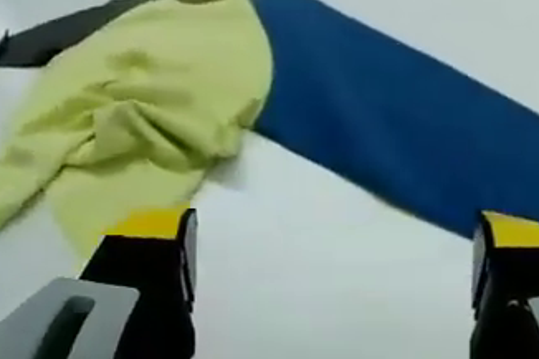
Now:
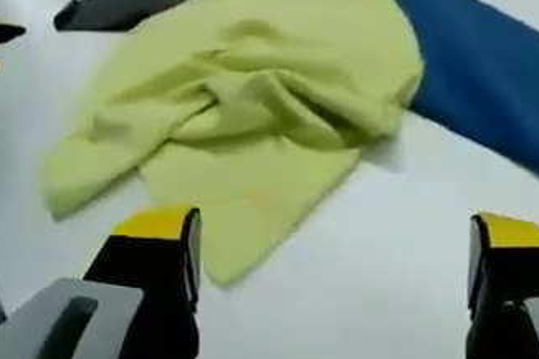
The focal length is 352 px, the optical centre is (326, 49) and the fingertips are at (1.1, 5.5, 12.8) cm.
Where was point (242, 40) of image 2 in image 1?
[127, 71]
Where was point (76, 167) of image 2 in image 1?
out of view
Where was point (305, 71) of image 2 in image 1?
[156, 100]
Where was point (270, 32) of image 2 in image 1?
[147, 62]
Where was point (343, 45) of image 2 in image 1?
[203, 72]
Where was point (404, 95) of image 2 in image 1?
[245, 117]
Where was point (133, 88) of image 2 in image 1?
[39, 119]
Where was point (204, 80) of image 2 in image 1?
[93, 110]
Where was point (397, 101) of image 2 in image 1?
[237, 124]
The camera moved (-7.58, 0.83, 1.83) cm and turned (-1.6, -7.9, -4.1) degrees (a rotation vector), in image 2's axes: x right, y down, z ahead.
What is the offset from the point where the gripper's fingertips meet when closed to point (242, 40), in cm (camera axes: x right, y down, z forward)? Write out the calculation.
Same point in image 1: (127, 71)
Lens distortion: too large to triangulate
Depth by eye ≈ 30.7 cm
Right of the camera ≈ -7.5 cm
Down from the camera ≈ -0.8 cm
From the fingertips = (right, down, depth) - fingertips = (-7.5, -0.8, 30.7) - (1.1, 5.5, 12.8) = (-8.6, -6.3, 17.9) cm
If I closed now, would that point be between the fingertips? no
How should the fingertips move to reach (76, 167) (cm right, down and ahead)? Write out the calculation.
Same point in image 1: out of view, so can't triangulate
Depth by eye ≈ 22.6 cm
Right of the camera ≈ -20.8 cm
Down from the camera ≈ 9.9 cm
From the fingertips = (right, down, depth) - fingertips = (-20.8, 9.9, 22.6) - (1.1, 5.5, 12.8) = (-21.9, 4.4, 9.8) cm
If I closed now, would that point be between the fingertips? no
